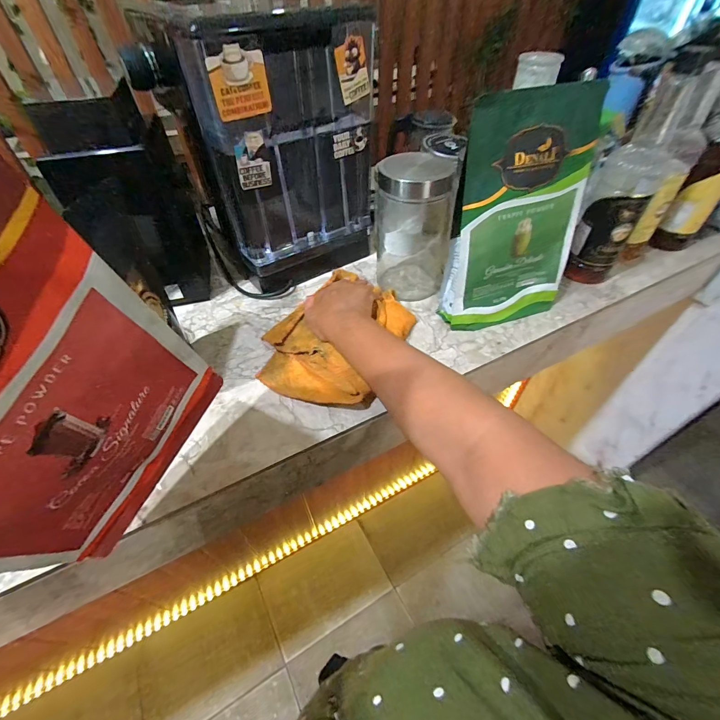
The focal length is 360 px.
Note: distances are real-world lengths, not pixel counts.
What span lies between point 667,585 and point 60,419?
0.310 m

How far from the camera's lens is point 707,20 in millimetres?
881

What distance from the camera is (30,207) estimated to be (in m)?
0.143

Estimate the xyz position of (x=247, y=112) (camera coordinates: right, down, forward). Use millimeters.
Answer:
(-124, -274, 395)

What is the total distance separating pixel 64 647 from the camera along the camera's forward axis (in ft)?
3.321

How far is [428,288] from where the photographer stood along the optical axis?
559 mm

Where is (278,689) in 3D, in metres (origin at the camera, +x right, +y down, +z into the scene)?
(-0.236, 0.960, 1.051)

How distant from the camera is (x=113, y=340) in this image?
204mm

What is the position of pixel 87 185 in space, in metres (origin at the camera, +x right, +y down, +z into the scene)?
(-0.329, -0.211, 0.433)

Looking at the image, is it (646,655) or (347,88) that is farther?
(347,88)

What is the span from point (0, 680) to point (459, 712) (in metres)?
1.373

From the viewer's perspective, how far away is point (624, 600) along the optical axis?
172 mm

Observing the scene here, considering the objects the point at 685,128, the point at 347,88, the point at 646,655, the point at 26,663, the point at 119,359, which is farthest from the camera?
the point at 26,663

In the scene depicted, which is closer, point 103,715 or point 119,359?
point 119,359

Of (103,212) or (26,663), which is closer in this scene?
(103,212)

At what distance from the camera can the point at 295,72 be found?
43.1cm

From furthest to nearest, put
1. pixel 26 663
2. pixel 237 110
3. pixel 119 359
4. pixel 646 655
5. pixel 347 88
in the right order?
pixel 26 663
pixel 347 88
pixel 237 110
pixel 119 359
pixel 646 655

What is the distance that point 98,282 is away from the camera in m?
0.184

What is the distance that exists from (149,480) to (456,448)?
250 mm

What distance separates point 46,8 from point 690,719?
2.492ft

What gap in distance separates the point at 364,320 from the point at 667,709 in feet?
1.137

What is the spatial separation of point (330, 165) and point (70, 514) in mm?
501

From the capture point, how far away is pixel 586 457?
1.100 metres
